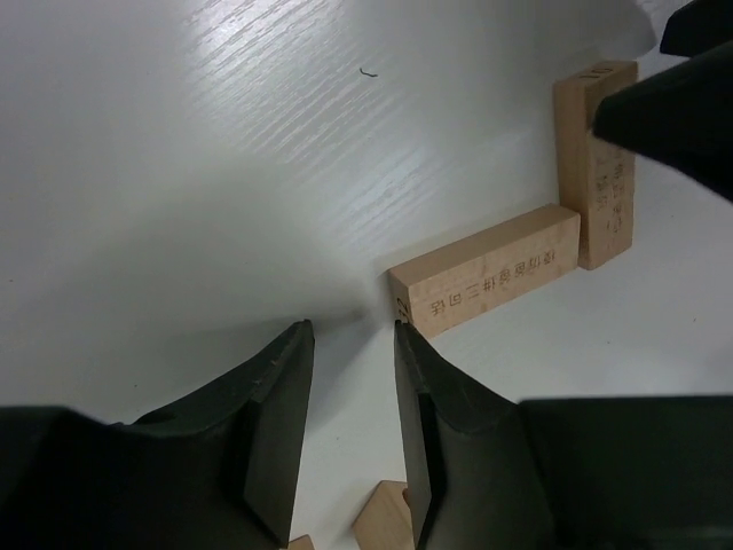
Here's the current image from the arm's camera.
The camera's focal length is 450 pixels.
If a level laser beam moves upward across the image from its bottom, which of the small reddish-brown block near (383, 526) or the pale block near (472, 275) does it cross first?
A. the small reddish-brown block
B. the pale block
A.
If a loop walks image rows from top to bottom, which of the pale block near (472, 275) or the small reddish-brown block near (383, 526) does it hit first?
A. the pale block
B. the small reddish-brown block
A.
